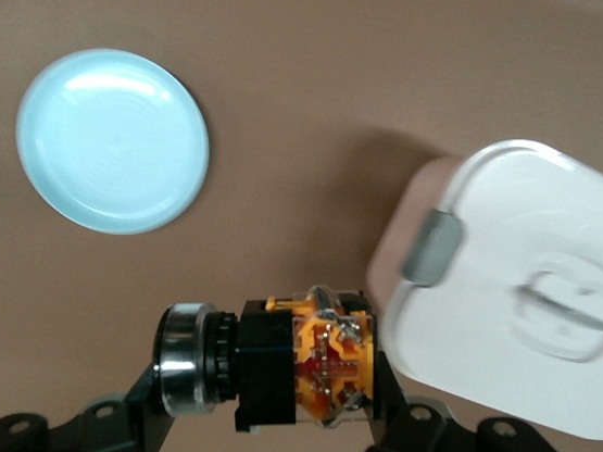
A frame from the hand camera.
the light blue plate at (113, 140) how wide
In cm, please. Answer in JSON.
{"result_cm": 19.1}
